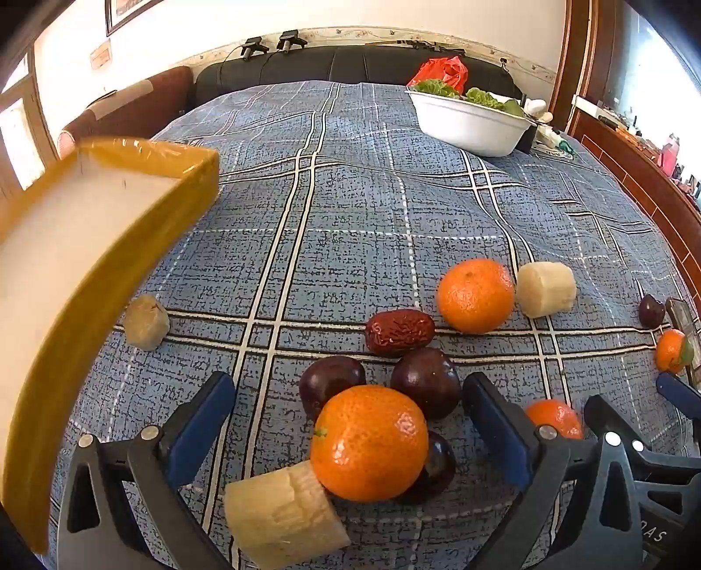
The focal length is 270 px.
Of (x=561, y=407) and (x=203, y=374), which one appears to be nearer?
(x=561, y=407)

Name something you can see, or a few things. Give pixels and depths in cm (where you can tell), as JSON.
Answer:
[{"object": "yellow-rimmed tray", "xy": [192, 176]}, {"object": "tangerine", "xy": [369, 443], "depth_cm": 5.8}, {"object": "red date", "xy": [399, 332], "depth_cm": 11.1}]

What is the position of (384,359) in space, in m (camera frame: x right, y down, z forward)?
(0.016, 0.029, 0.120)

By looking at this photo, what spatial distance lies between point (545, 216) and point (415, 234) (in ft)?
0.416

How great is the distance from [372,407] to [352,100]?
19.03 inches

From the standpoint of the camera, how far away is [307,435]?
3.92 inches

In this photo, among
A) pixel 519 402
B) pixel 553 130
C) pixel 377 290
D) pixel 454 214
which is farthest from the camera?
pixel 553 130

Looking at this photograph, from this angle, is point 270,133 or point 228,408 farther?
point 270,133

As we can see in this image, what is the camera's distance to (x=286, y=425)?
10.2cm

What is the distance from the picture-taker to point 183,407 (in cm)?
7.6

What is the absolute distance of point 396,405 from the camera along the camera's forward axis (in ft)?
0.216

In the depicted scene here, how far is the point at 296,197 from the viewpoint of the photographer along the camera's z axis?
195 millimetres

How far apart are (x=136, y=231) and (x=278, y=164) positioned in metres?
0.140

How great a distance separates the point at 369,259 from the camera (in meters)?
0.157

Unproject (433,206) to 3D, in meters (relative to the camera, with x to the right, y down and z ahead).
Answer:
(0.058, -0.061, 0.173)

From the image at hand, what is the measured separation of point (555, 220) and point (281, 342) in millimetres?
230

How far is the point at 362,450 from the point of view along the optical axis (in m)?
0.057

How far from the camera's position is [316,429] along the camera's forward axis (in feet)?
0.221
